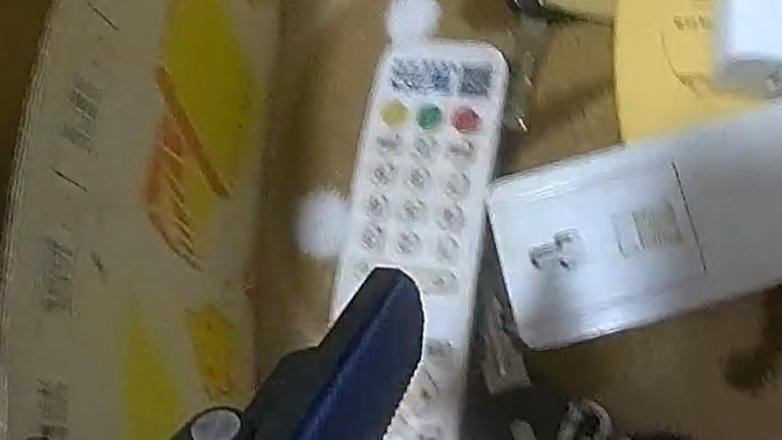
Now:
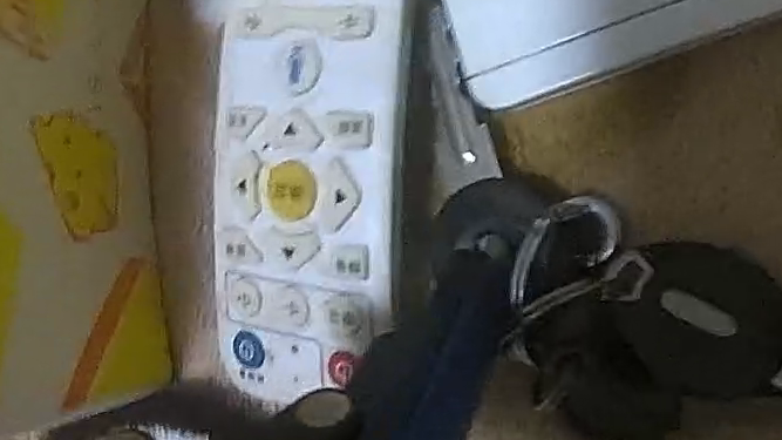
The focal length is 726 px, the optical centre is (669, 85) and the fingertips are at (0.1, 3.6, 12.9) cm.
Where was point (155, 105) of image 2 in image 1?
[262, 303]
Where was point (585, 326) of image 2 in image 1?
out of view
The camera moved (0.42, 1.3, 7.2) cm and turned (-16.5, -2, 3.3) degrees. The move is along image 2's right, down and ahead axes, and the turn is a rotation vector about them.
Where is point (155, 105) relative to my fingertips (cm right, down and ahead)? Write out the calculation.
Match in image 1: (262, 303)
Lens distortion: too large to triangulate
Depth: about 14.1 cm
Right of the camera: about -12.2 cm
Down from the camera: about 0.5 cm
Offset = (right, down, depth) - fingertips = (-12.2, 0.5, 14.1) - (0.1, 3.6, 12.9) = (-12.3, -3.1, 1.2) cm
If I closed now, would that point be between the fingertips? no
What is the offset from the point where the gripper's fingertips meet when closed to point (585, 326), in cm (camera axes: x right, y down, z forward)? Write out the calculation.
Match in image 1: out of view, so can't triangulate
Depth: about 11.1 cm
Right of the camera: about -1.3 cm
Down from the camera: about 3.9 cm
Offset = (right, down, depth) - fingertips = (-1.3, 3.9, 11.1) - (0.1, 3.6, 12.9) = (-1.4, 0.3, -1.8) cm
If I closed now, would that point be between the fingertips? yes
